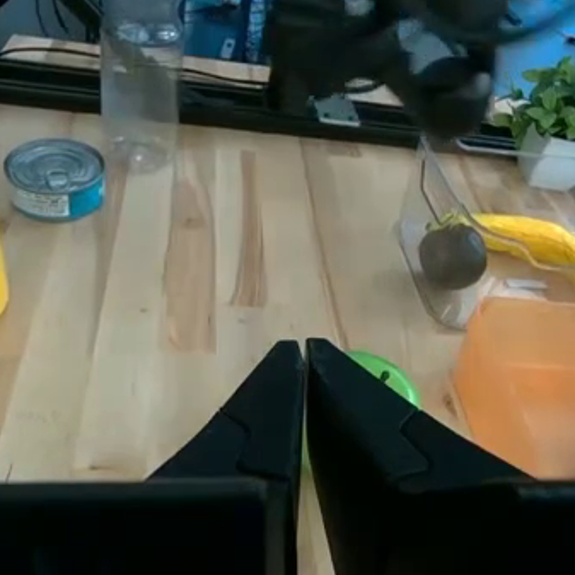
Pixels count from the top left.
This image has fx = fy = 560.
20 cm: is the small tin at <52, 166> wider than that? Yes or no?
no
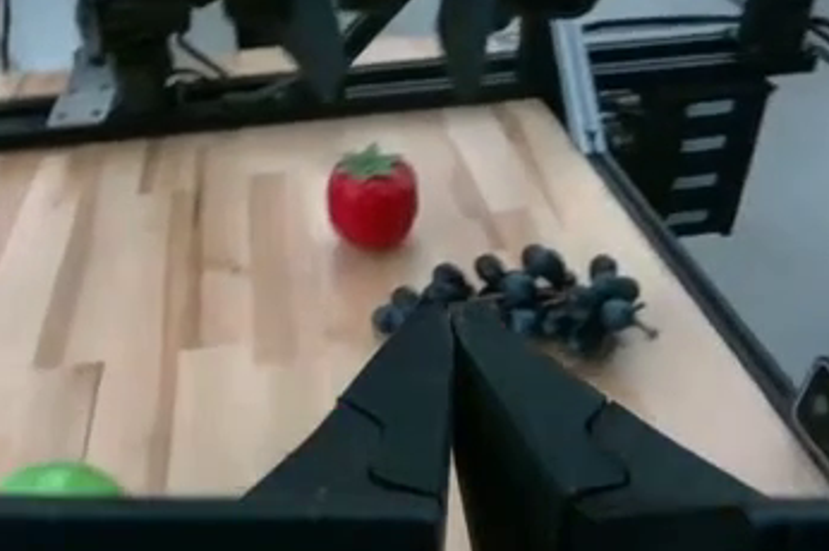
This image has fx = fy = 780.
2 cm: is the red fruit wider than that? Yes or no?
yes
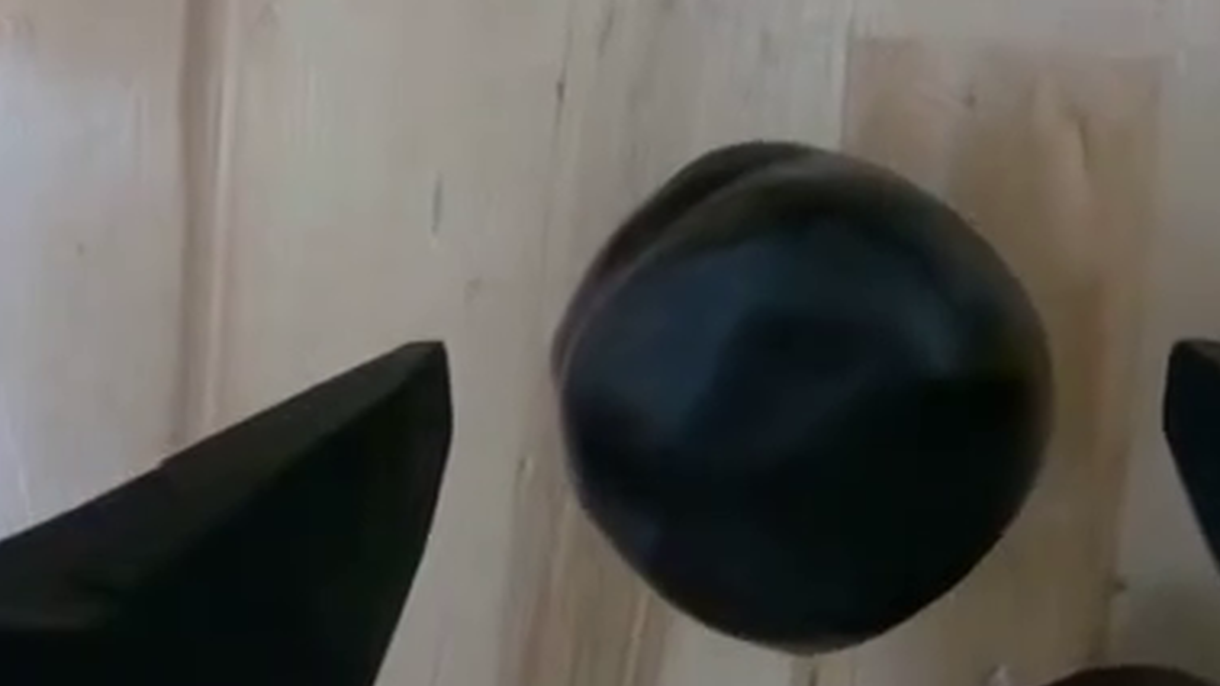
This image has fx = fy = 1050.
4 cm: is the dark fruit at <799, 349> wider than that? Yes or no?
yes
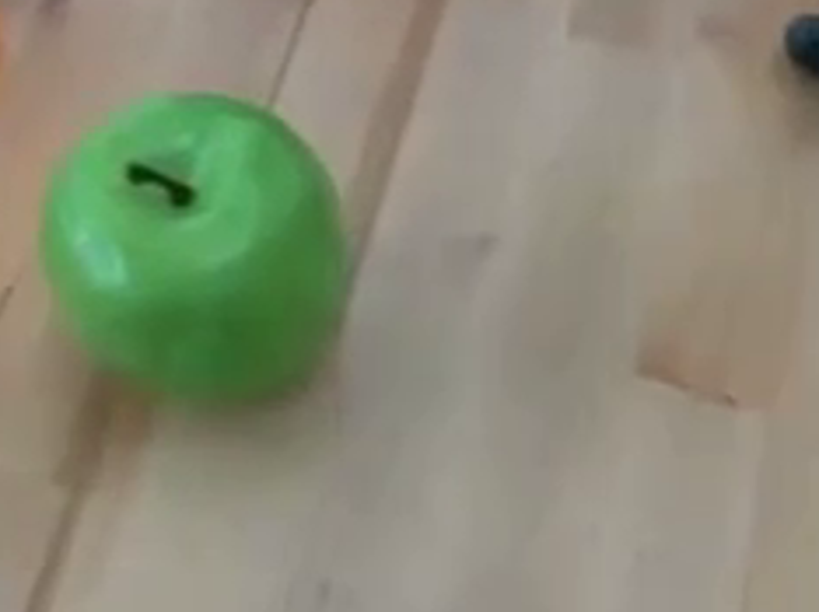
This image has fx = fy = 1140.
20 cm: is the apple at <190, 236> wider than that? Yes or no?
no
